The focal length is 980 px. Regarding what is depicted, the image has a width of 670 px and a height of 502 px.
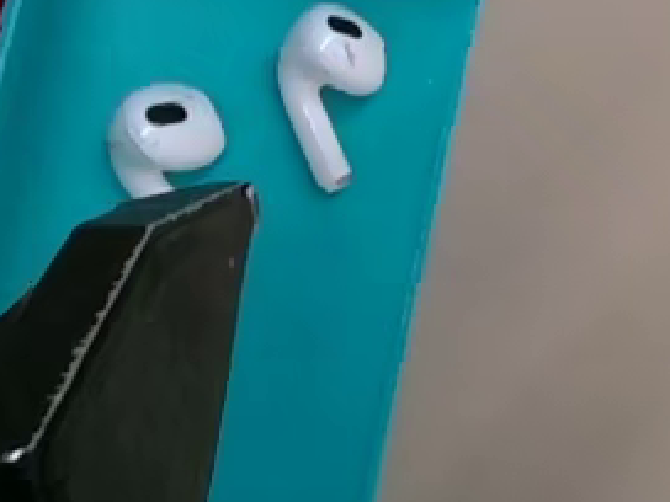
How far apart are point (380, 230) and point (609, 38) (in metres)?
0.063

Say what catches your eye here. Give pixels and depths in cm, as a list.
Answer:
- earbuds (176, 129): 16.4 cm

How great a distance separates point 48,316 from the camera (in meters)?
0.072

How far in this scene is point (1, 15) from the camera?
5.71 inches

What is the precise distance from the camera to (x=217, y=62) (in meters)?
0.174

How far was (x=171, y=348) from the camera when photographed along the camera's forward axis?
8.1cm

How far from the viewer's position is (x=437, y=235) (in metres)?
0.189

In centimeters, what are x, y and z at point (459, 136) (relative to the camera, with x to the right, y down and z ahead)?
(2.4, -2.2, 18.7)

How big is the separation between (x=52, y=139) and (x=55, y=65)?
12 millimetres

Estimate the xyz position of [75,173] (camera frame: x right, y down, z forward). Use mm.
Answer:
(-42, -13, 169)

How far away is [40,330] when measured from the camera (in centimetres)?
7.1

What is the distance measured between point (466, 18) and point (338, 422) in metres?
0.080

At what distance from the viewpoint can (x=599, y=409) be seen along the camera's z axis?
194 mm

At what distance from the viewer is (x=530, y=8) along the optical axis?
19.0cm
